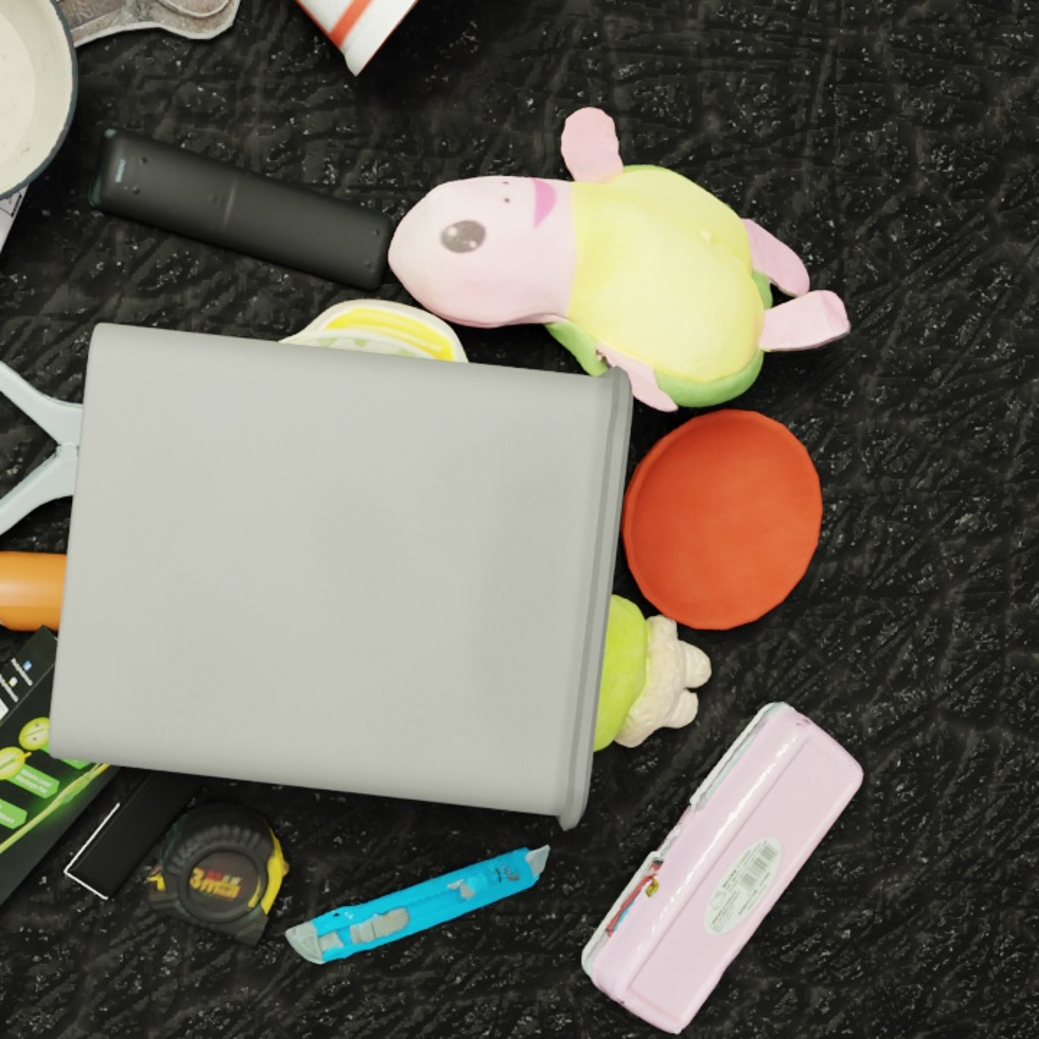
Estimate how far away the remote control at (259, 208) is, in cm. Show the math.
Edge pixels: (99, 166), (387, 255)
Real span parallel to the image plane ≈ 14.8 cm
Span in the image = √((387 - 99)² + (255 - 166)²) = 301 px
Focal length ≈ 1320 px
Depth = focal length × real span / span in the image = 1320 × 14.8 / 301 = 64.9 cm
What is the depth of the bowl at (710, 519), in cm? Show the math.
Edge pixels: (721, 409), (721, 630)
Real span parallel to the image plane ≈ 12.3 cm
Span in the image = 630 - 409 = 221 px
Depth = focal length × real span / span in the image = 1320 × 12.3 / 221 = 73.5 cm
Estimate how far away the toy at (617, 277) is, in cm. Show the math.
Edge pixels: (439, 184), (733, 400)
Real span parallel to the image plane ≈ 18.4 cm
Span in the image = √((733 - 439)² + (400 - 184)²) = 365 px
Depth = focal length × real span / span in the image = 1320 × 18.4 / 365 = 66.5 cm
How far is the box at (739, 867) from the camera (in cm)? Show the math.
Edge pixels: (821, 728), (620, 1005)
Real span parallel to the image plane ≈ 20.3 cm
Span in the image = √((821 - 620)² + (1005 - 728)²) = 342 px
Depth = focal length × real span / span in the image = 1320 × 20.3 / 342 = 78.4 cm
